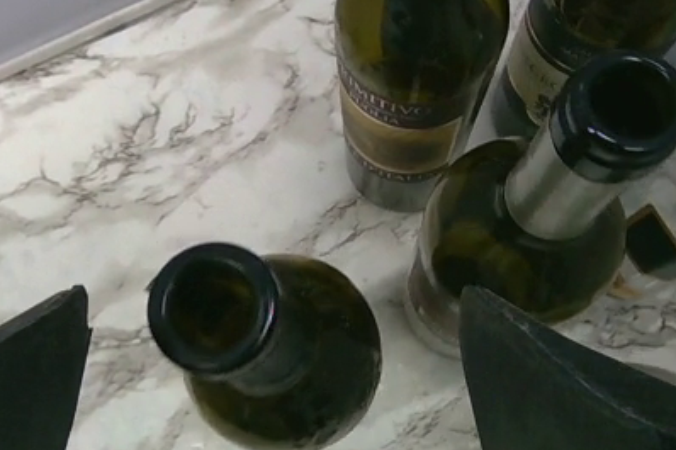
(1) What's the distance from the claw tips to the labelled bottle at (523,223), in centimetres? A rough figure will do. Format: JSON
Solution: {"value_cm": 10}
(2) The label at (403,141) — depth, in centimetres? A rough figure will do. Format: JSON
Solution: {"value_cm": 32}
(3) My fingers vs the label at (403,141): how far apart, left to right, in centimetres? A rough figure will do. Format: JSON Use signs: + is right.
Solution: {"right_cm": 6}
